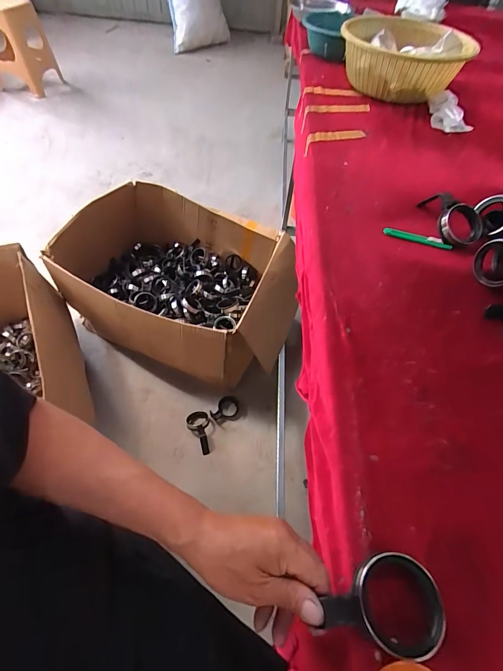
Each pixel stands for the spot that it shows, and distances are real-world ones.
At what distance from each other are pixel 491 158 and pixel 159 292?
979 millimetres

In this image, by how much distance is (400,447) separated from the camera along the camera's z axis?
390mm

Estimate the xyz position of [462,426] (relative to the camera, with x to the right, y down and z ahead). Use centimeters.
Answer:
(25.6, 11.0, 40.9)

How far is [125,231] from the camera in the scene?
130.1 cm

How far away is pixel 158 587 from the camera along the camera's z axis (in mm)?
394

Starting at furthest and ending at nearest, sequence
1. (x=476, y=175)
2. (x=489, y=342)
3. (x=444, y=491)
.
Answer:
(x=476, y=175) > (x=489, y=342) > (x=444, y=491)

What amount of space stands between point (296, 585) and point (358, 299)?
0.367 meters

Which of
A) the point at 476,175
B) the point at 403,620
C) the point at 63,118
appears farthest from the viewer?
the point at 63,118

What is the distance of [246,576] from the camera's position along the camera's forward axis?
30.9cm

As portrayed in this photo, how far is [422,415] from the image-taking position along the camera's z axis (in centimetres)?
41.2

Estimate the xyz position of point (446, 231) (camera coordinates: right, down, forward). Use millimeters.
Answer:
(341, -183, 582)

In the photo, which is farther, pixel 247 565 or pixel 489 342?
pixel 489 342

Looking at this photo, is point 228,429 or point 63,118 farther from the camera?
point 63,118

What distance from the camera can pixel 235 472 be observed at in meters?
1.024

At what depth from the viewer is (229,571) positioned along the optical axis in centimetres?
31.1

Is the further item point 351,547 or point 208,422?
point 208,422

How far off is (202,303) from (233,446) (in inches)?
18.36

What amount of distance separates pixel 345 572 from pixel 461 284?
0.453 m

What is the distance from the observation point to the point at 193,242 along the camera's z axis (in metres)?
1.318

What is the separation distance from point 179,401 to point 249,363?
260 millimetres

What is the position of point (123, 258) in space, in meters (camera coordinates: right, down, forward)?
(-0.518, -0.313, 1.340)

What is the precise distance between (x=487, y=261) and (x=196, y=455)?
2.944 feet

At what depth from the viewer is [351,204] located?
628mm
